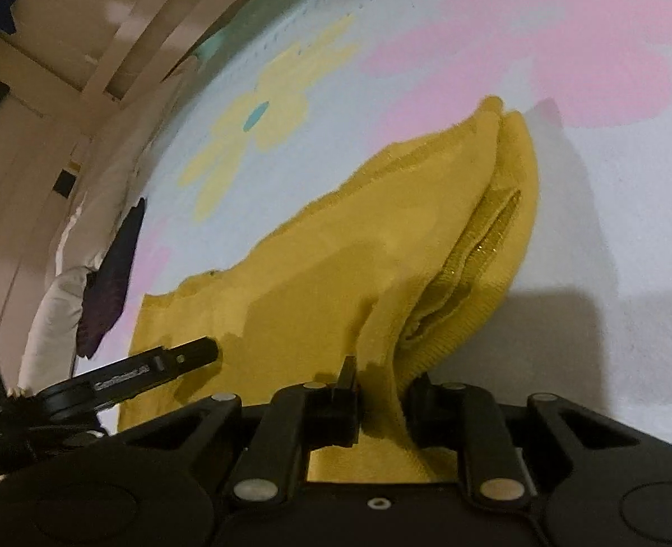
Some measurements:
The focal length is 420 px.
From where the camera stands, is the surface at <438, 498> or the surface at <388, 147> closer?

the surface at <438, 498>

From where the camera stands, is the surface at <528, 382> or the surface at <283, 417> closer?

the surface at <283, 417>

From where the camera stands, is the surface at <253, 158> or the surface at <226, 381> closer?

the surface at <226, 381>

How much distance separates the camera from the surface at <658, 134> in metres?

0.13 metres

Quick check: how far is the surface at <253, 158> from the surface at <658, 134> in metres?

0.36 metres

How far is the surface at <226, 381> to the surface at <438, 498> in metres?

0.21 metres

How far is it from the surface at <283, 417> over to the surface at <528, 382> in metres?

0.10 metres

